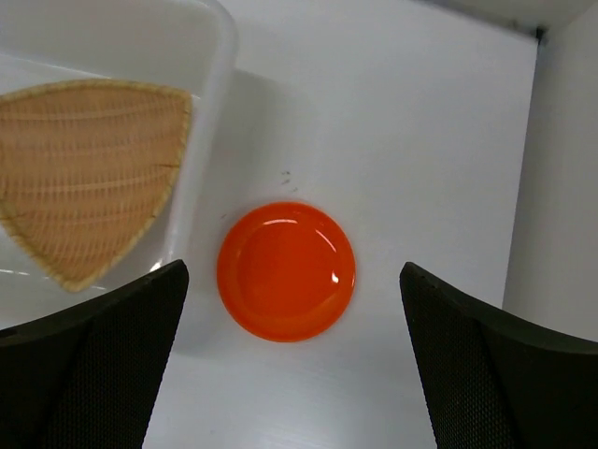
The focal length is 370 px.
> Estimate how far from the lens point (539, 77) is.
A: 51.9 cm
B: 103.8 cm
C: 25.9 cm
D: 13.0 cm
A
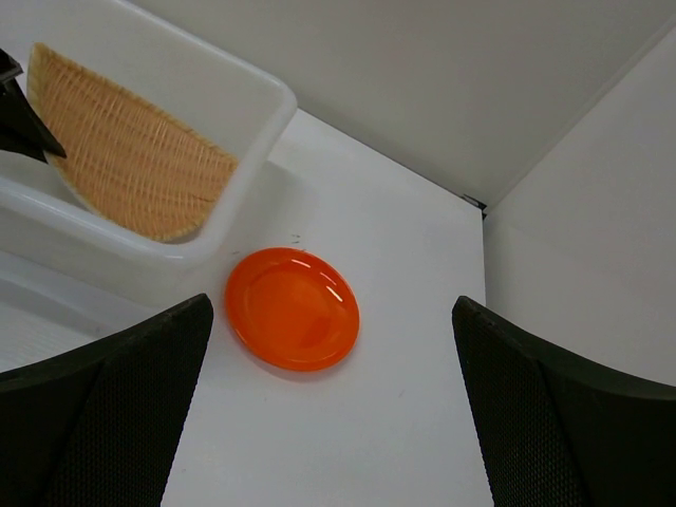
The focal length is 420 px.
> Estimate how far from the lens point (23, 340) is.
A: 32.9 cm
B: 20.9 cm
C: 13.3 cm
A
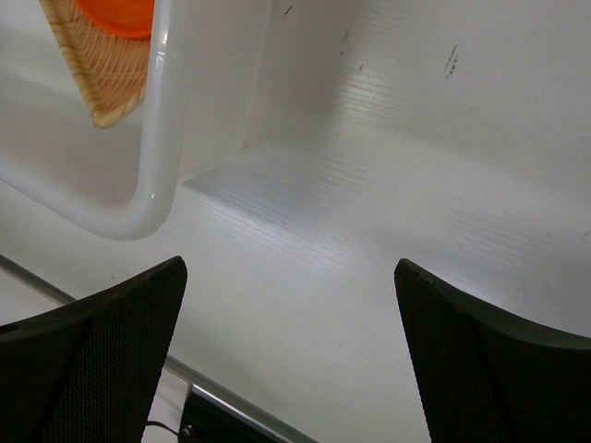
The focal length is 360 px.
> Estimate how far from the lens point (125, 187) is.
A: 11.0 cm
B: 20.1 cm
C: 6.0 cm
B
